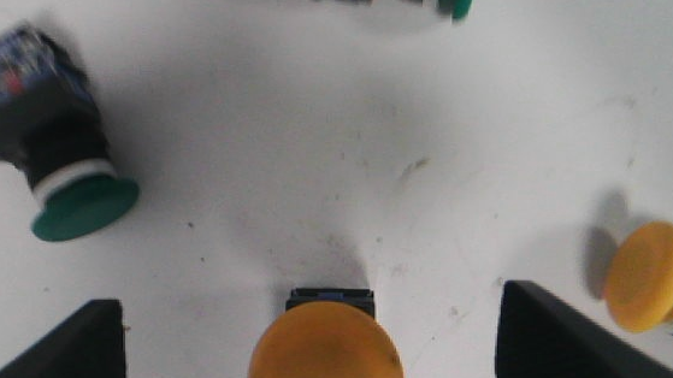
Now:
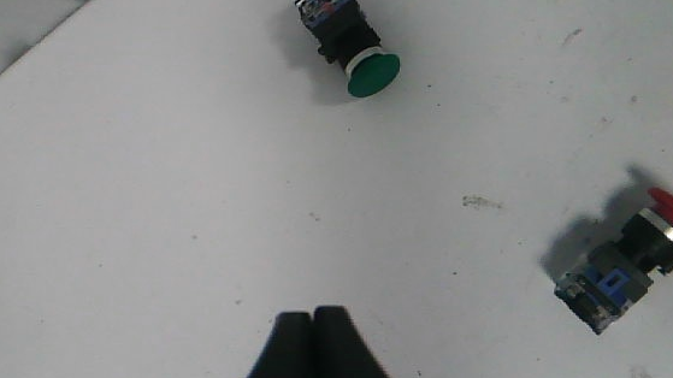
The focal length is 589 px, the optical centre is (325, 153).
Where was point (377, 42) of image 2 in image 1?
[102, 151]
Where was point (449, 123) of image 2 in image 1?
[218, 293]
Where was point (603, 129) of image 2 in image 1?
[453, 327]
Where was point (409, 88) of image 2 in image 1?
[159, 226]
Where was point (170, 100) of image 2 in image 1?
out of view
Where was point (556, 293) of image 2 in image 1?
out of view
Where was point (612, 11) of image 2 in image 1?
[473, 137]
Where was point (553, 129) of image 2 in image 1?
[378, 319]
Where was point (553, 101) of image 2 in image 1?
[380, 272]
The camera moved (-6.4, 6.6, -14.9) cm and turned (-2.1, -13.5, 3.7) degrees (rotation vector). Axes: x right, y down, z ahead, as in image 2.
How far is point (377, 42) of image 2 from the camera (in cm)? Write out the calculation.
Same point in image 1: (102, 151)
Lens distortion: small
Corrected for the turn = (102, 151) rotated by (2.1, 13.5, -3.7) degrees = (250, 139)
Parallax in x = 250 - 377 = -127 px
Pixels from centre = 250 - 325 = -75 px
Depth = (focal length * move right - pixels from centre * move ahead) / parallax = (589 * (-6.4) - (-75) * (-14.9)) / (-127) = (-3769.6 - 1117.5) / (-127) = -4887.1 / (-127) = 38.5 cm
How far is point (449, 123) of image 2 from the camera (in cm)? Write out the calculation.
Same point in image 1: (218, 293)
Lens distortion: small
Corrected for the turn = (218, 293) rotated by (2.1, 13.5, -3.7) degrees = (367, 271)
Parallax in y = 271 - 123 = 148 px
Pixels from centre = 271 - 153 = 118 px
Depth = (focal length * move down - pixels from centre * move ahead) / parallax = (589 * 6.6 - 118 * (-14.9)) / 148 = (3887.4 - (-1758.2)) / 148 = 5645.6 / 148 = 38.1 cm
